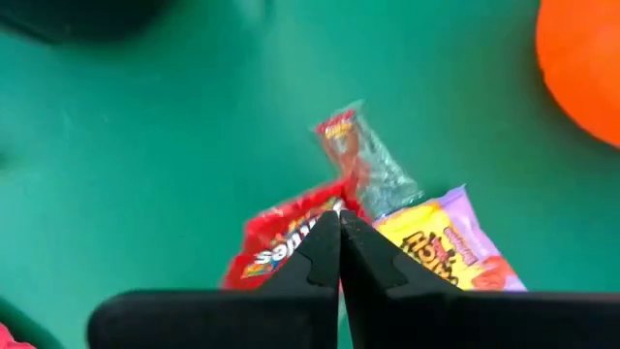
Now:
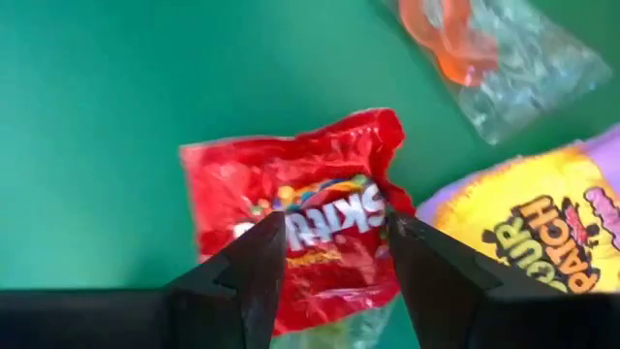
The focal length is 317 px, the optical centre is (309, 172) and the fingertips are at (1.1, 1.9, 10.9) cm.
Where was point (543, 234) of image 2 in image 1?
[421, 254]
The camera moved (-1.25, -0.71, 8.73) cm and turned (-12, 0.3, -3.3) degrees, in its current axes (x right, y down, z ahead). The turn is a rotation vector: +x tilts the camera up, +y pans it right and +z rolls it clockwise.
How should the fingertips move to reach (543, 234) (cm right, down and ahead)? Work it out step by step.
In image 1: (421, 254)
Lens distortion: small
Without the rotation = (421, 254) rotated by (12, -0.3, 3.3) degrees = (413, 192)
Shift in x = 413 - 543 = -130 px
Pixels from centre = 413 - 309 = 104 px
Depth = (focal length * move right - pixels from centre * move ahead) / shift = (317 * (-1.25) - 104 * 8.73) / (-130) = (-396.25 - 907.92) / (-130) = -1304.17 / (-130) = 10.0 cm
Right of the camera = (x - centre x) * depth / focal length = (543 - 309) * 10.0 / 317 = 7.4 cm
Down from the camera = (y - centre y) * depth / focal length = (234 - 172) * 10.0 / 317 = 2.0 cm
Offset = (right, down, depth) - fingertips = (7.4, 2.0, 10.0) - (1.1, 1.9, 10.9) = (6.3, 0.1, -0.9) cm
Would the fingertips close on that exact spot? no
